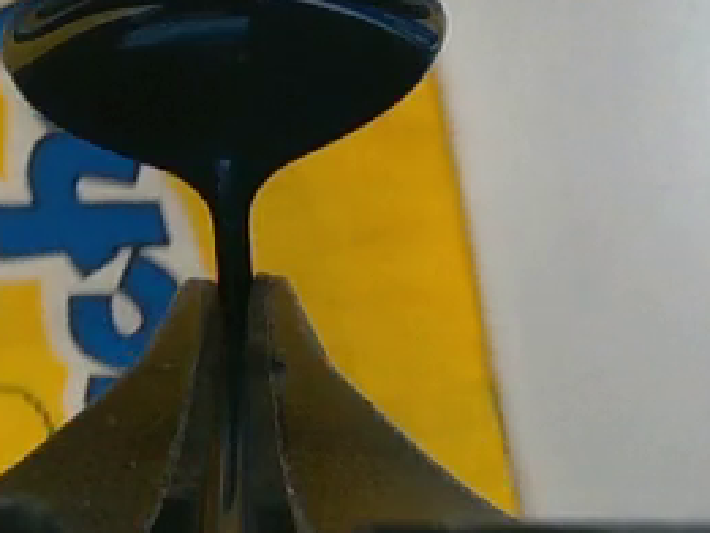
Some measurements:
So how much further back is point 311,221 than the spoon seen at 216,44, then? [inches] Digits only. 9.0
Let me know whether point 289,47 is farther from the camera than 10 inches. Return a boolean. False
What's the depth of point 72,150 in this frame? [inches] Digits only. 13.4
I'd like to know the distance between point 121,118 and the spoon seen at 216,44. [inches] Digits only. 0.6
